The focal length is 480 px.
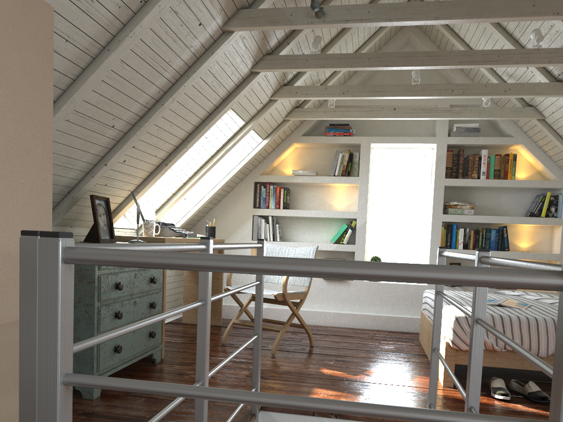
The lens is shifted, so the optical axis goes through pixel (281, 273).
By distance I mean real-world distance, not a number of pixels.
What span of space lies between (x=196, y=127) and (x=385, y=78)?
2430 millimetres

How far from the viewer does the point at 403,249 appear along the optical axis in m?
4.96

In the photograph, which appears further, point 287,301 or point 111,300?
point 287,301

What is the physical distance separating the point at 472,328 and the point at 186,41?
188cm

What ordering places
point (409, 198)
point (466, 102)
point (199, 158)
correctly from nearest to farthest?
point (199, 158), point (466, 102), point (409, 198)

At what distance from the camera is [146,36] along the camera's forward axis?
2.09m

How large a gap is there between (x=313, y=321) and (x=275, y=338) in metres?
0.81

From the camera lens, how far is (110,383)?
64 cm

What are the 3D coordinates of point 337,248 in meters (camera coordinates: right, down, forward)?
(0.55, -0.25, 4.72)

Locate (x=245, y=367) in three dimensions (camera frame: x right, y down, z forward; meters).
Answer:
(-0.23, 0.60, 3.08)

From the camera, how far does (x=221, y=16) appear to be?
2.36 m

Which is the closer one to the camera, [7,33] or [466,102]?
[7,33]

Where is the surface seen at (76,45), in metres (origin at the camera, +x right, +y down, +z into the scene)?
(-0.79, -0.88, 1.86)

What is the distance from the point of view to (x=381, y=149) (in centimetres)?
478

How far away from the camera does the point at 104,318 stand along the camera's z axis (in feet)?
7.92

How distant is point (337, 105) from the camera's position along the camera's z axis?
4.65m

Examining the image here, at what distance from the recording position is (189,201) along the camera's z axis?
14.6ft

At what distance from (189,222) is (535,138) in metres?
3.25

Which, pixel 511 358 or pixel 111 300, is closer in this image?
pixel 111 300

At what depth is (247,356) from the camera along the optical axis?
11.1 ft

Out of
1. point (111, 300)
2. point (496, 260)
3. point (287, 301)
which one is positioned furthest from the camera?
point (287, 301)

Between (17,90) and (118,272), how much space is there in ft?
4.07

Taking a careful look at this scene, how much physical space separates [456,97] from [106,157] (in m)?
2.39
